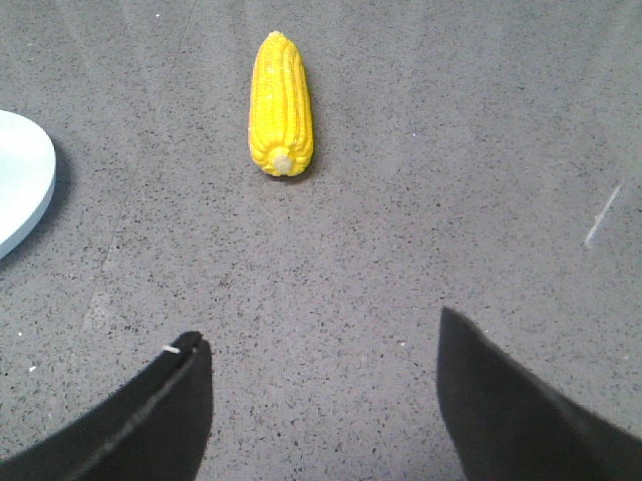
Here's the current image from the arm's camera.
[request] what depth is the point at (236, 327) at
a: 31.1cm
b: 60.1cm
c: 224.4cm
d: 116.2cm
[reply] a
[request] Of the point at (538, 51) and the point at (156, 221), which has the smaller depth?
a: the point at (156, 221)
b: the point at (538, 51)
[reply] a
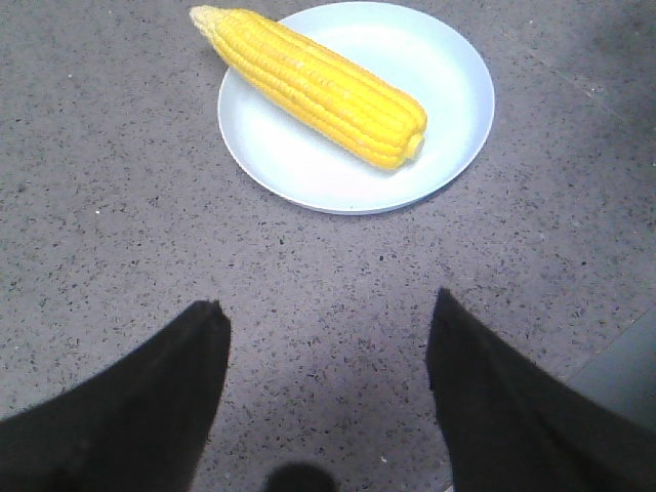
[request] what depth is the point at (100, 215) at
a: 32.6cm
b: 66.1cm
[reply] a
